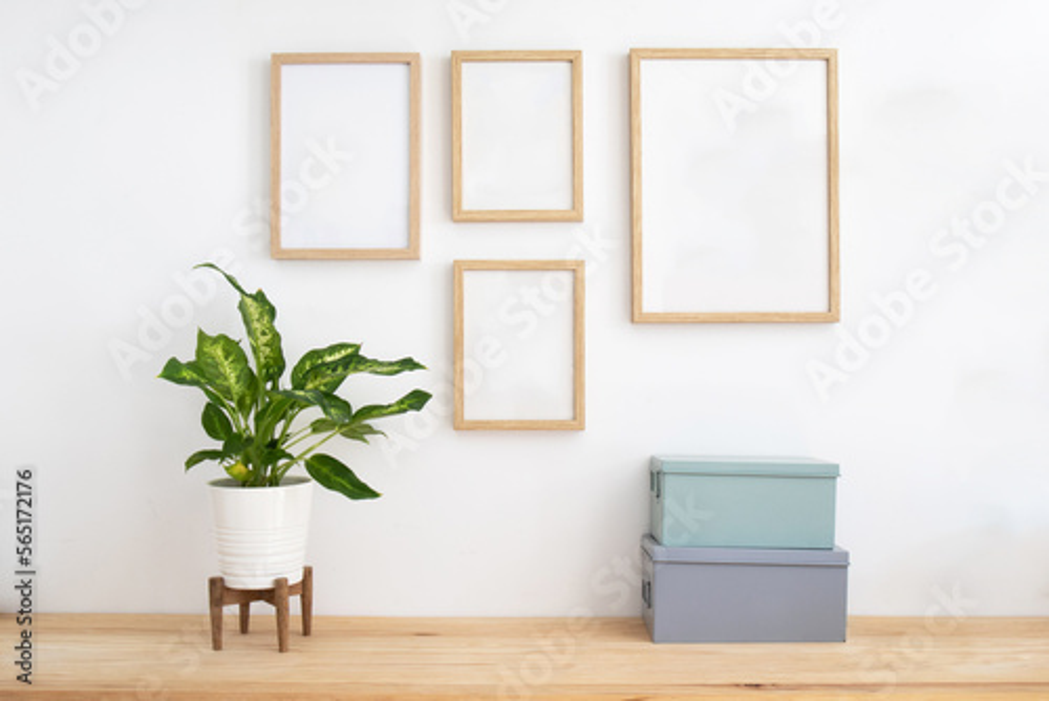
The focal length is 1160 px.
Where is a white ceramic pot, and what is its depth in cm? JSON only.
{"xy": [261, 532], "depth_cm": 159.7}
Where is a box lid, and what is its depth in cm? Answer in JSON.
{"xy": [745, 555], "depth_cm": 163.6}
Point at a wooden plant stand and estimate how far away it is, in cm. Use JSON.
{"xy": [269, 599], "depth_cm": 162.4}
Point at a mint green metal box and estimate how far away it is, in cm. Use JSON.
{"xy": [743, 502], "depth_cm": 165.7}
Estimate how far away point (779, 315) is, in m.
1.771
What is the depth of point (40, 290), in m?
1.798
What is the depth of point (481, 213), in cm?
177.5
